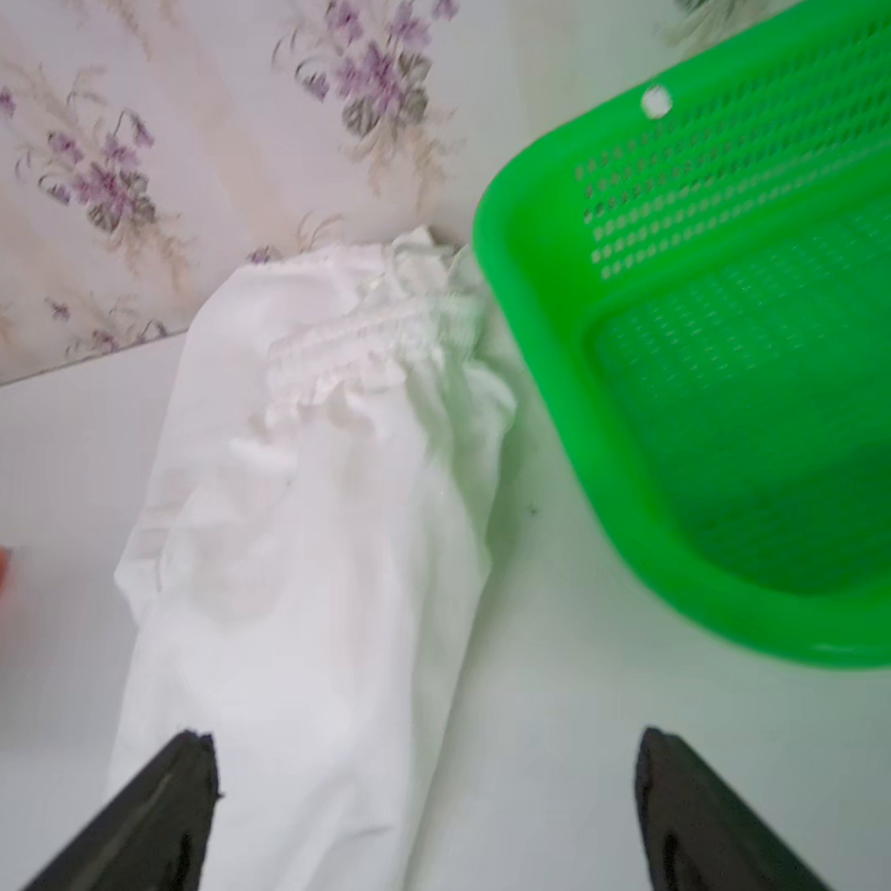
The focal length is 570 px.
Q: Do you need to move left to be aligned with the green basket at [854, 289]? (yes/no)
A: no
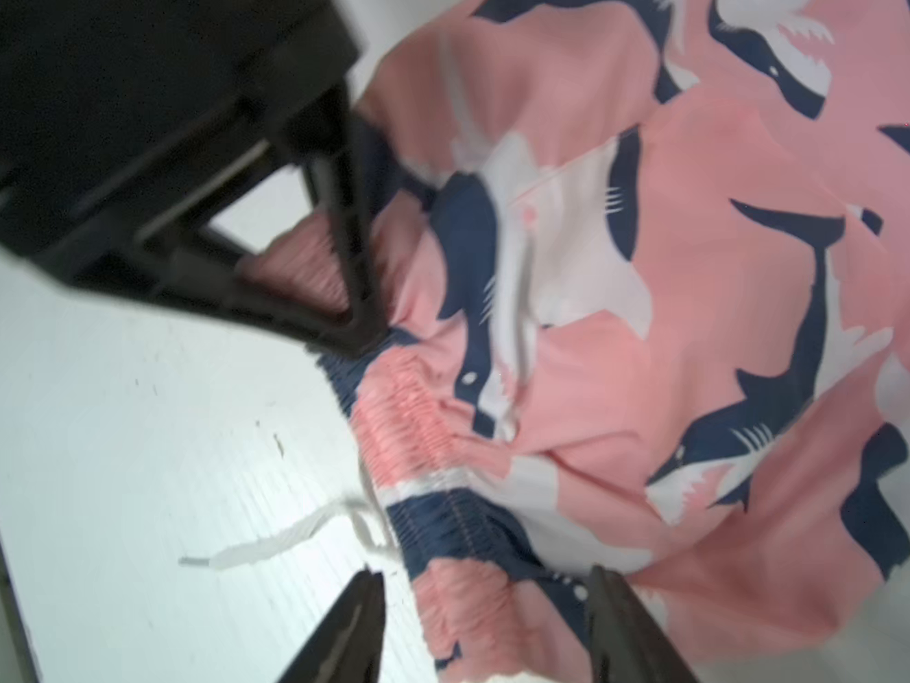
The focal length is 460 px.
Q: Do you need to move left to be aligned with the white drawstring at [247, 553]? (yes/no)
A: yes
